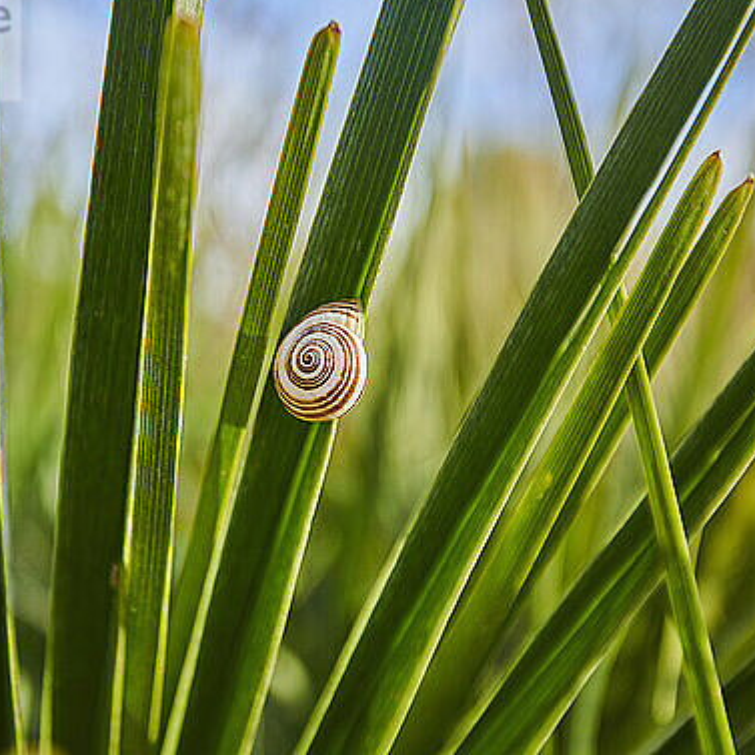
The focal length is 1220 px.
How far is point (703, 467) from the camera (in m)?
0.151
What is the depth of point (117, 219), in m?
0.143
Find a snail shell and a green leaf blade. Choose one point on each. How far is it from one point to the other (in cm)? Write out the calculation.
Snail shell: pixel (323, 363), depth ≈ 16.0 cm
Green leaf blade: pixel (245, 361), depth ≈ 14.9 cm
Offset across the image ≈ 1.0 cm
Depth offset = 16.0 − 14.9 = 1.1 cm
Distance = √(offset across the image² + depth offset²) = √(1.0² + 1.1²) = 1.5 cm
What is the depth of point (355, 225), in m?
0.147
